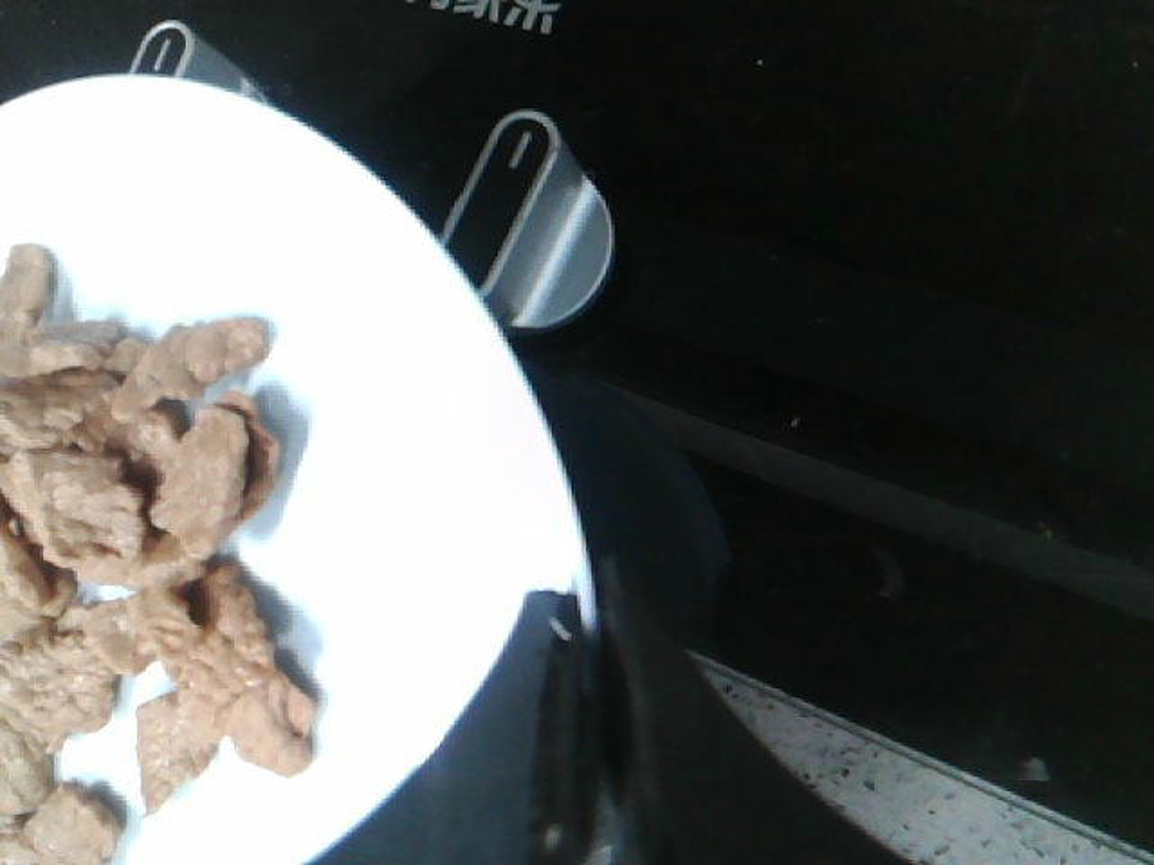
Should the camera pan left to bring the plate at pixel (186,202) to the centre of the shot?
yes
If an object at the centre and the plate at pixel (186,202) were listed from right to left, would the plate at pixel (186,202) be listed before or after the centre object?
after
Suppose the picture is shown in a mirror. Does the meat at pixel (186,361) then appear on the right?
yes
